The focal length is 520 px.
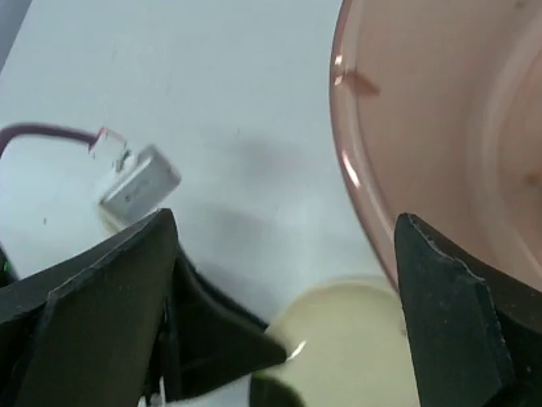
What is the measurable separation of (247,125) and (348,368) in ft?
0.739

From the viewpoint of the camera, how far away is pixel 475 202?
0.334m

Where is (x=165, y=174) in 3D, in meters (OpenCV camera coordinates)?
(-0.061, -0.017, 0.303)

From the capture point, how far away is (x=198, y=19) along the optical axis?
1.782 ft

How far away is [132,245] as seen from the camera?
0.385 feet

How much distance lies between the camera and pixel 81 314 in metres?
0.093

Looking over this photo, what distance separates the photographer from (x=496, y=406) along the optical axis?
0.242 feet

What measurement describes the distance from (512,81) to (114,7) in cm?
50.0

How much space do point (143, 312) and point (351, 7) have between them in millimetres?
173

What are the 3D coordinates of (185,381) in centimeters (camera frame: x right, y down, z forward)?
(-5.3, 11.0, 33.3)

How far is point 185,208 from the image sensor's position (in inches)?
19.01

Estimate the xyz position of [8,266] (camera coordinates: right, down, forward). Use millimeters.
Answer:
(-129, 31, 266)

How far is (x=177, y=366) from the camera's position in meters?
0.322

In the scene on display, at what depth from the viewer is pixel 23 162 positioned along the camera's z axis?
66.4 cm

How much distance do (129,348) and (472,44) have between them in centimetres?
33.6

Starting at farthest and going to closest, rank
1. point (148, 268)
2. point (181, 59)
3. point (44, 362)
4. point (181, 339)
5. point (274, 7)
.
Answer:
point (181, 59)
point (274, 7)
point (181, 339)
point (148, 268)
point (44, 362)

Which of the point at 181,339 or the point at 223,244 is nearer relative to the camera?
the point at 181,339

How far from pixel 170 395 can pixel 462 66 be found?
0.969ft

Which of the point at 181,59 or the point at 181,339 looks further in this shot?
the point at 181,59

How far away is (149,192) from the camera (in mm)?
303

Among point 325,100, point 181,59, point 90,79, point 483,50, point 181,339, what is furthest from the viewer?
point 90,79

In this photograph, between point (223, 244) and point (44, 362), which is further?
point (223, 244)

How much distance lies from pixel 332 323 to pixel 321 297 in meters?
0.020
